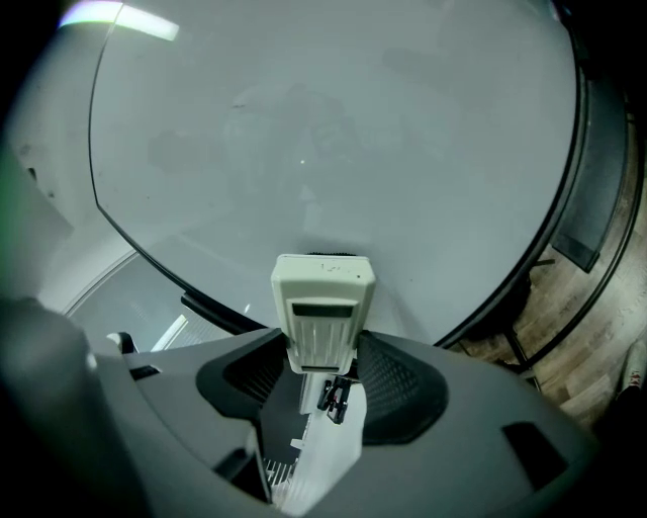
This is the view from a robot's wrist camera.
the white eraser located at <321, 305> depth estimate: 3in
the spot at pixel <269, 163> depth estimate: 3in
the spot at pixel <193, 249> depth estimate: 5in
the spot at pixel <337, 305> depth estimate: 3in
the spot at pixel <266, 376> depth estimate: 3in
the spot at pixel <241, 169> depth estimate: 3in
